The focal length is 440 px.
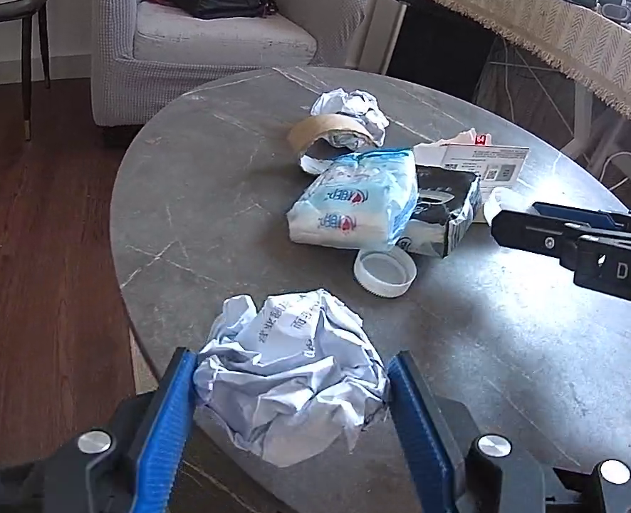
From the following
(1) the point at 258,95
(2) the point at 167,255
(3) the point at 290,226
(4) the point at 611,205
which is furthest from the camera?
(4) the point at 611,205

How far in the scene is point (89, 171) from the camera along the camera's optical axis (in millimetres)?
1030

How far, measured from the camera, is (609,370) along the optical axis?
0.692 feet

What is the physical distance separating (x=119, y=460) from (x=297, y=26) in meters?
1.267

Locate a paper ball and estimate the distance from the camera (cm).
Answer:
[289,378], 10.4 cm

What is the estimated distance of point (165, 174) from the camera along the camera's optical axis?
0.244m

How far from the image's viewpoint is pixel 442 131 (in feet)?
1.271

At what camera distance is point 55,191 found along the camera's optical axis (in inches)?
37.41

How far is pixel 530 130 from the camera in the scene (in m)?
1.513

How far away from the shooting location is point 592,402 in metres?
0.191

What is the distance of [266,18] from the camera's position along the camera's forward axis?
113.5cm

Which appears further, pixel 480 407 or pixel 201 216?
pixel 201 216

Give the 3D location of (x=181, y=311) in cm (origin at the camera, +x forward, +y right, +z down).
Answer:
(17.8, -5.6, 2.3)

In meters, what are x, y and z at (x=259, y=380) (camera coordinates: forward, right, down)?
(0.103, -0.013, 0.030)

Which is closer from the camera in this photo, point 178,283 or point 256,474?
point 256,474

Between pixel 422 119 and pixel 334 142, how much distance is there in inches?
6.06

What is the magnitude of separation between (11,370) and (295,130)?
0.678 m

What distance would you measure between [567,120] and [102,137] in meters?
1.567
